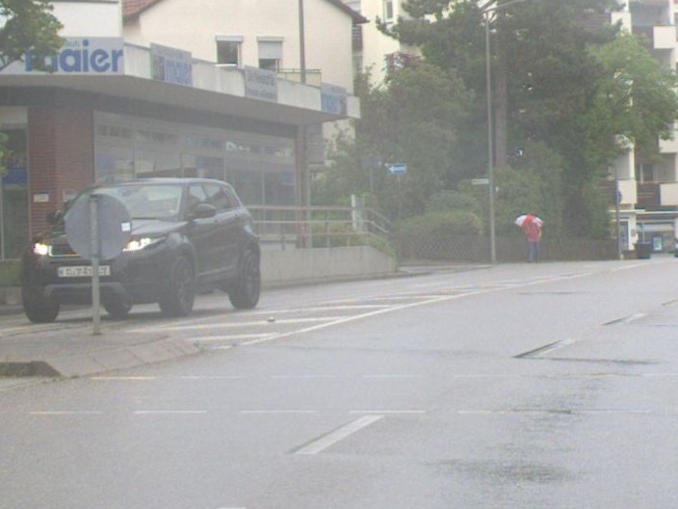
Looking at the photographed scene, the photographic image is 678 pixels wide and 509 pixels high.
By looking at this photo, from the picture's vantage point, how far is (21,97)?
56.2 meters

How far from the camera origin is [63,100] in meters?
56.7

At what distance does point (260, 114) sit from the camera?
70196 millimetres

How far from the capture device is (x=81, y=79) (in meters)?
56.1

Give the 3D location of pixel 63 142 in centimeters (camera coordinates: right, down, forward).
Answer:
(-475, -191, 5701)

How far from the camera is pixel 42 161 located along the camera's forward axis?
196 feet

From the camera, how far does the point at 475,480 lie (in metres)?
16.2

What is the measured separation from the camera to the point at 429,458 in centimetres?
1764

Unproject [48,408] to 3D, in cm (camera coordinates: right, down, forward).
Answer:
(-192, 101, 2196)

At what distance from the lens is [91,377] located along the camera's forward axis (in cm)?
2513

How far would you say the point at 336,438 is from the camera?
18.9m

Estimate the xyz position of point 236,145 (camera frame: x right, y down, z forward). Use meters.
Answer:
(-2.10, -2.24, 68.13)
